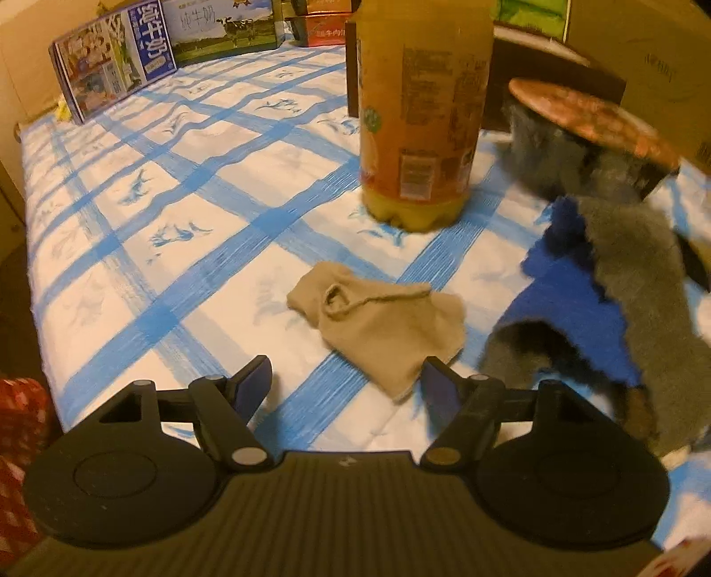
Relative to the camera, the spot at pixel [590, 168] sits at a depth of 21 cm.
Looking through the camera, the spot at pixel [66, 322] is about 19 cm away.
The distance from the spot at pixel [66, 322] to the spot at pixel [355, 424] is 23 cm.
